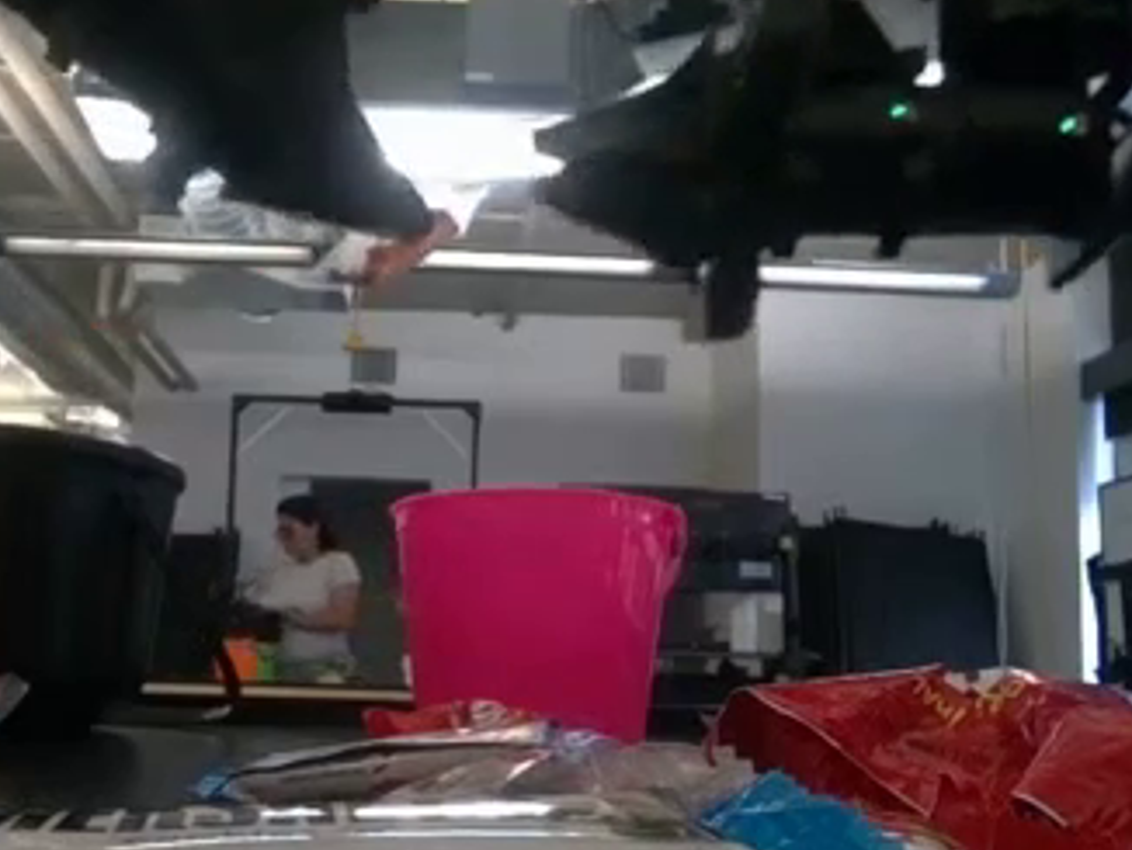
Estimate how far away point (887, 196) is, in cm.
42.1
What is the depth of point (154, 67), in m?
0.386
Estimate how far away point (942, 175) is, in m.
0.414
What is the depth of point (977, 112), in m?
0.409
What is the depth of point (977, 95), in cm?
41.2
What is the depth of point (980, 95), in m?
0.412
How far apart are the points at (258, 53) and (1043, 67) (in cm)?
30.6
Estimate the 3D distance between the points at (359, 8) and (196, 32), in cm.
7.4
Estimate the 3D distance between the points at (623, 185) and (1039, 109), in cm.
15.3
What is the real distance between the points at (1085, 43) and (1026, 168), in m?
0.058
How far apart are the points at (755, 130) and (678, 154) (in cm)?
2.7
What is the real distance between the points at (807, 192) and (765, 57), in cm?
7.3
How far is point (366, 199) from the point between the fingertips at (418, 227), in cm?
3.0
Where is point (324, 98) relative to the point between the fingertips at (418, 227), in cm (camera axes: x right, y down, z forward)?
-3.3, -3.5, -4.1
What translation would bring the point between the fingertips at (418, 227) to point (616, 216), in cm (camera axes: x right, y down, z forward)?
8.0, -0.6, 0.6
